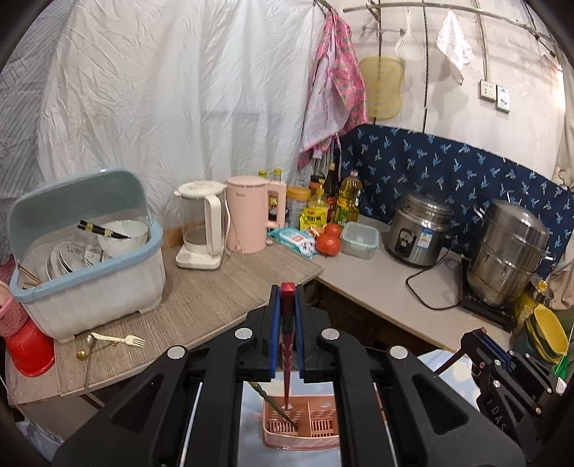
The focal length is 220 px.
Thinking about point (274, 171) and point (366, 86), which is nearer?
point (274, 171)

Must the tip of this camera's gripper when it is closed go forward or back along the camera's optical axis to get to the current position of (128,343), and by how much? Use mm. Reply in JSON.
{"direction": "forward", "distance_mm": 199}

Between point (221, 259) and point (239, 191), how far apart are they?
214 mm

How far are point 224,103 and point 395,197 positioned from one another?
0.913 m

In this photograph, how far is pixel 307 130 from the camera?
0.958 metres

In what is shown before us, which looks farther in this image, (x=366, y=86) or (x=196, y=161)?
(x=366, y=86)

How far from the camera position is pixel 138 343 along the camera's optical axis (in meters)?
0.339

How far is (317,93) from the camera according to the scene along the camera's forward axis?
90.0 cm

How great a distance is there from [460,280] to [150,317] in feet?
3.528

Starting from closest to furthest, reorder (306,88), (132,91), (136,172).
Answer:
(132,91) < (136,172) < (306,88)

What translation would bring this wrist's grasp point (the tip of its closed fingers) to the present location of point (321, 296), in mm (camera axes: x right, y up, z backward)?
(141, -223, -734)

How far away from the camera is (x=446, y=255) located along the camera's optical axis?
87.7 cm

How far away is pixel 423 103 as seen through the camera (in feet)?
2.721

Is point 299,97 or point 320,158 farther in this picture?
point 320,158

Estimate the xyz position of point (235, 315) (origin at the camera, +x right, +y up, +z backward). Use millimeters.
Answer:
(-119, -189, -477)

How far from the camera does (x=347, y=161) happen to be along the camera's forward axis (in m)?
1.172

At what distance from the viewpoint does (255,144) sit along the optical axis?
82.9 cm

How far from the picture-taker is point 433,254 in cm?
72.5

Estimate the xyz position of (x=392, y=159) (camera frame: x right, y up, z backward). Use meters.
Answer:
(0.526, 0.370, -0.975)

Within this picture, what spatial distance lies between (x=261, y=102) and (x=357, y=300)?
787 mm

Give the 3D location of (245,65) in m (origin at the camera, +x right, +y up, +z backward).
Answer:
(-0.154, 0.625, -0.640)

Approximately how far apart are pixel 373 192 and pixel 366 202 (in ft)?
0.288

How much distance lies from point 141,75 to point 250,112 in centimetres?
44.6

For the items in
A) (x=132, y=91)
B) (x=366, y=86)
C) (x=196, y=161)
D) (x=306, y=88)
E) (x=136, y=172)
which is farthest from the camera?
(x=366, y=86)

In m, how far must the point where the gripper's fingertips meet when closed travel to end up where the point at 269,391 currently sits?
0.352

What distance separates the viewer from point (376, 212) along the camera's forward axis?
3.858 ft

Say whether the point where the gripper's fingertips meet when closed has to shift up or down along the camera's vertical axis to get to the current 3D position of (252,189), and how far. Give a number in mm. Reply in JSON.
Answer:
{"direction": "up", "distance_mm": 165}
